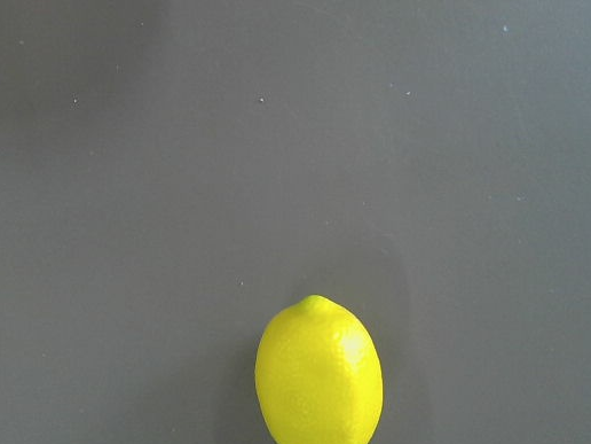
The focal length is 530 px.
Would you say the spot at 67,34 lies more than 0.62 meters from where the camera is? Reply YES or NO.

NO

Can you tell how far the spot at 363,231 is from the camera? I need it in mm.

326 millimeters

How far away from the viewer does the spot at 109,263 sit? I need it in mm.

316 millimeters

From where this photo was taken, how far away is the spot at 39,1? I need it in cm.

32.3 centimeters

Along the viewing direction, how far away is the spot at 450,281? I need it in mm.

327 millimeters

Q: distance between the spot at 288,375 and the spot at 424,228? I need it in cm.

12.7 centimeters

